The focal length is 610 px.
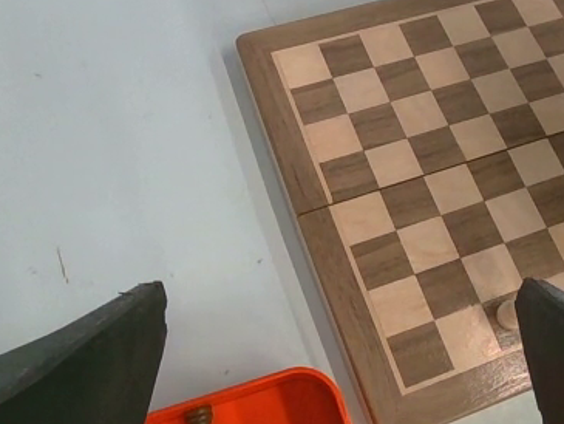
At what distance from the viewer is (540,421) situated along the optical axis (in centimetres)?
34.3

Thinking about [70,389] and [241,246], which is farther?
[241,246]

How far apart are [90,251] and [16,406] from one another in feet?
1.037

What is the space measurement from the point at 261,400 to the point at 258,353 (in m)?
0.027

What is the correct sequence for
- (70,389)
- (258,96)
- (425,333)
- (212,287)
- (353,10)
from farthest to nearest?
(353,10), (258,96), (212,287), (425,333), (70,389)

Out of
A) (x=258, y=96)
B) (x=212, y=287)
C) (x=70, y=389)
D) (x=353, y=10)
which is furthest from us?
(x=353, y=10)

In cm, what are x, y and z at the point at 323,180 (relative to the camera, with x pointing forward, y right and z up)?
(38.1, 2.7, 2.0)

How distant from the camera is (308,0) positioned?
0.466 meters

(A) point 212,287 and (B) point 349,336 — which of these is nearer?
(B) point 349,336

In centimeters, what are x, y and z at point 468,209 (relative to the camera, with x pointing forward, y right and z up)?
(37.0, 11.8, 0.1)

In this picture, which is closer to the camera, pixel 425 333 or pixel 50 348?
pixel 50 348

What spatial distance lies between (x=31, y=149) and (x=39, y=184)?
2.8cm

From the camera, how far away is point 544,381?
4.97 inches

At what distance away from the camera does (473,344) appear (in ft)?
1.110

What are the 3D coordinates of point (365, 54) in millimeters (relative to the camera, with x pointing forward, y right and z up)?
(417, 59, 109)

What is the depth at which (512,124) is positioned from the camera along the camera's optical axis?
0.392m

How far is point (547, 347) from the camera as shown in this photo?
124mm

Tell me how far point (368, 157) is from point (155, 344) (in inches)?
10.37

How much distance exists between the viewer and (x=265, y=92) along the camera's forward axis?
16.02 inches

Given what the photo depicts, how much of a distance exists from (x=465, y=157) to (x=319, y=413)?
0.607 ft

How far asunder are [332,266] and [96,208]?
16.0 centimetres

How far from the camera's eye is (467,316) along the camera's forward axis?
13.55 inches

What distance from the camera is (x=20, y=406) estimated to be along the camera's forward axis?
0.291ft
